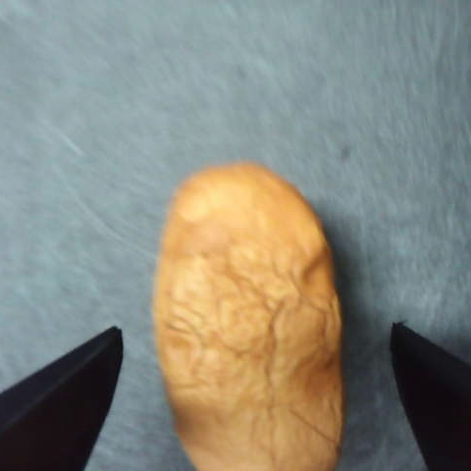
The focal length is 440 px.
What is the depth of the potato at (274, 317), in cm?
11.6
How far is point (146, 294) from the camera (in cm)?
15.9
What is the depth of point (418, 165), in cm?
16.3
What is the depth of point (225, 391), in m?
0.110
